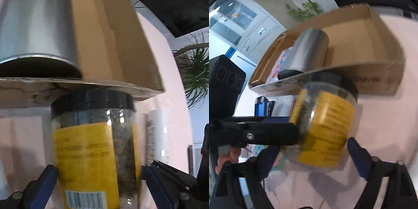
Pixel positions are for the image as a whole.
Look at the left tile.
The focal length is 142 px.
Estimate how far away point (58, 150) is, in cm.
10.9
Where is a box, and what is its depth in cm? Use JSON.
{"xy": [123, 45], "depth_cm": 26.3}
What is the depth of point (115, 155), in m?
0.101
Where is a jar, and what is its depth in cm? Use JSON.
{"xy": [93, 153], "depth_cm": 9.8}
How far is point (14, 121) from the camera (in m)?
0.129
